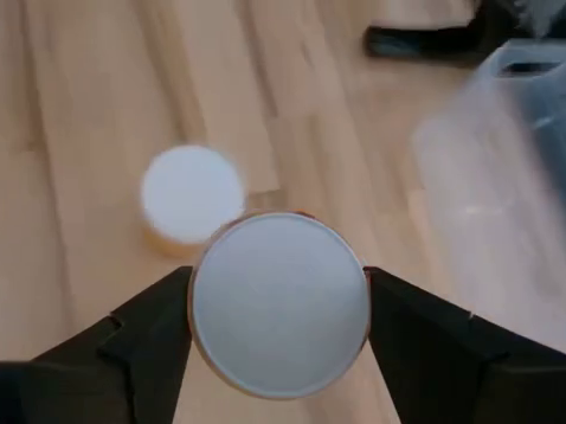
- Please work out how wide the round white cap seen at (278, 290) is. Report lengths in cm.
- Around 4.5 cm
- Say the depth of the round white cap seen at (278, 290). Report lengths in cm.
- Around 9.5 cm
